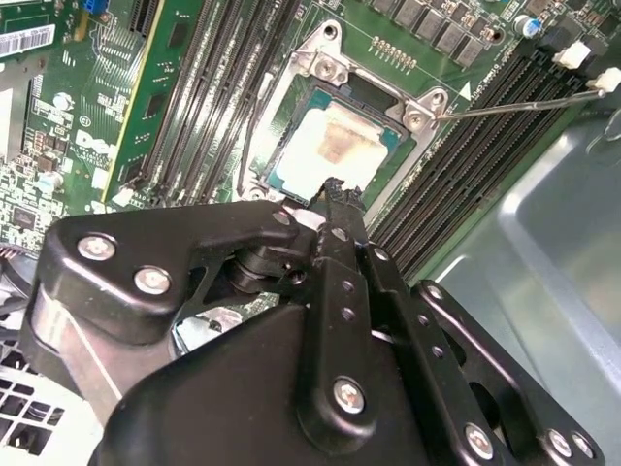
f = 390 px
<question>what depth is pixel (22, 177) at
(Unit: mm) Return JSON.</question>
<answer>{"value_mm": 196}</answer>
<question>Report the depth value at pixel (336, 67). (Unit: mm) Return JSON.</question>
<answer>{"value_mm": 161}</answer>
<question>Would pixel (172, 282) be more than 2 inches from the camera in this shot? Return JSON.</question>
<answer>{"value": true}</answer>
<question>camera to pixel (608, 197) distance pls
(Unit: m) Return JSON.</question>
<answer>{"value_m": 0.154}</answer>
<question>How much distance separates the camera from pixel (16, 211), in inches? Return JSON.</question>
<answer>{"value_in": 8.2}</answer>
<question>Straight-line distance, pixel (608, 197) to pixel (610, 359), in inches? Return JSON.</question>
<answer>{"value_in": 2.6}</answer>
